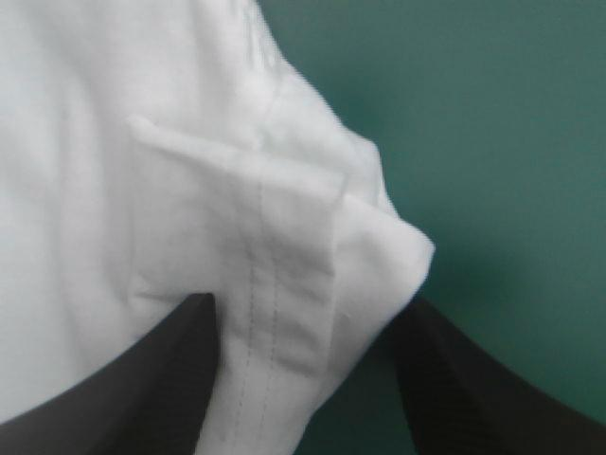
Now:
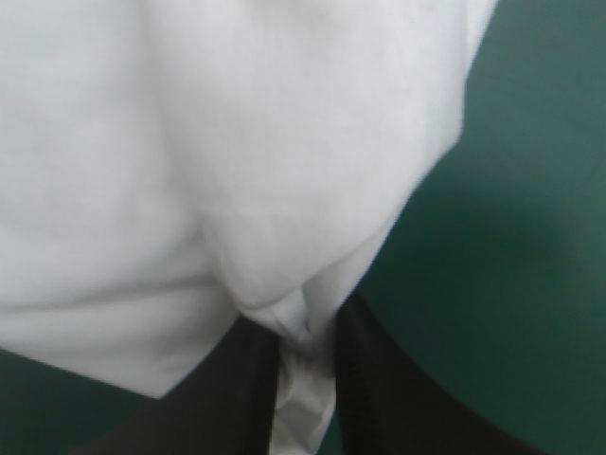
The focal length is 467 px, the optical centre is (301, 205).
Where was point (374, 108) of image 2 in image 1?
out of view
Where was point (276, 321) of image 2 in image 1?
moved
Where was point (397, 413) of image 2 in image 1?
on the gripper
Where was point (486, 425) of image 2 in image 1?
on the gripper
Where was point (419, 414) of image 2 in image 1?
on the gripper
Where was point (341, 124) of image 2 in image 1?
out of view
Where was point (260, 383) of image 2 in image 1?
on the gripper
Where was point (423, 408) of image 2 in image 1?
on the gripper
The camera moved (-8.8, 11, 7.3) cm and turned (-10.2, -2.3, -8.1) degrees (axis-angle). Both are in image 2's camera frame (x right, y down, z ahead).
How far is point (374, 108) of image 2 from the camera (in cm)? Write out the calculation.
Match in image 1: out of view, so can't triangulate
Estimated depth: about 9.5 cm
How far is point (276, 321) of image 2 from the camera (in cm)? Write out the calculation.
Match in image 1: it moved, so can't triangulate
Estimated depth: about 10.9 cm
